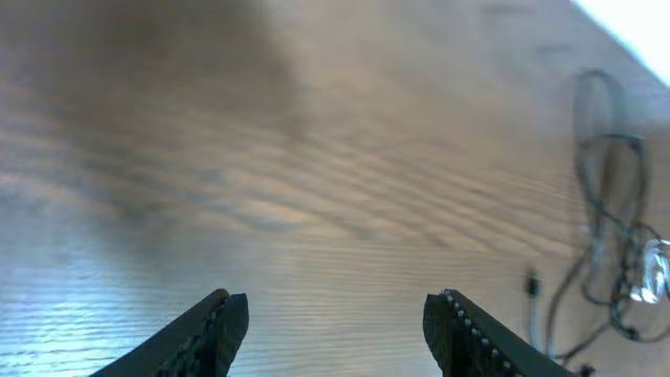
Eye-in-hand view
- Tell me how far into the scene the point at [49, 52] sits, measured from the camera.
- 18 cm
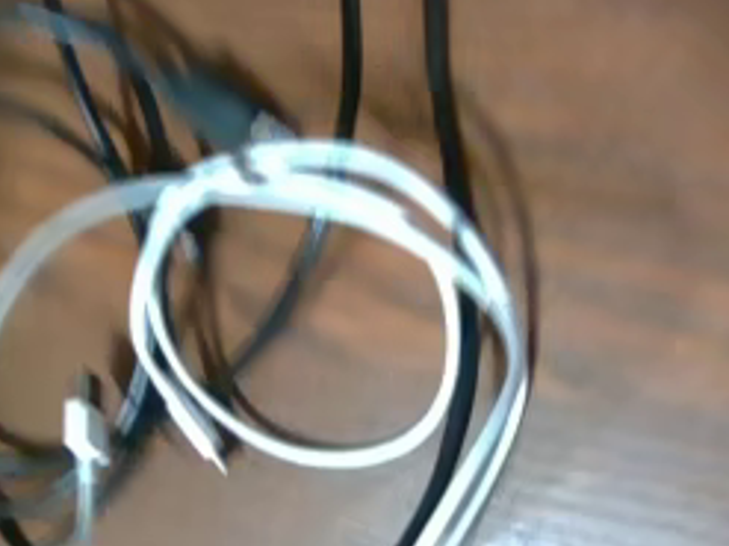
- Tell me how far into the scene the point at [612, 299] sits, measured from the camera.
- 23 cm
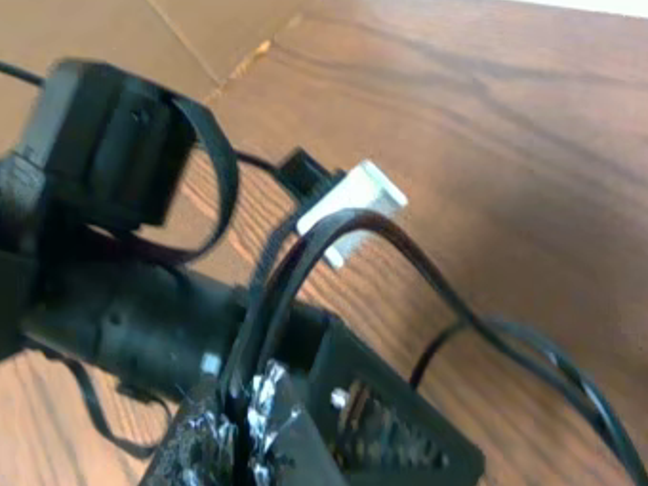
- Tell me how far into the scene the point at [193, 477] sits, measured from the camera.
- 6 cm
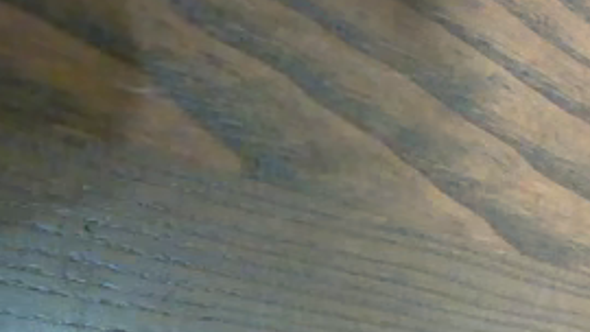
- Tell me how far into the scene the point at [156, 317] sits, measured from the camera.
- 14 cm
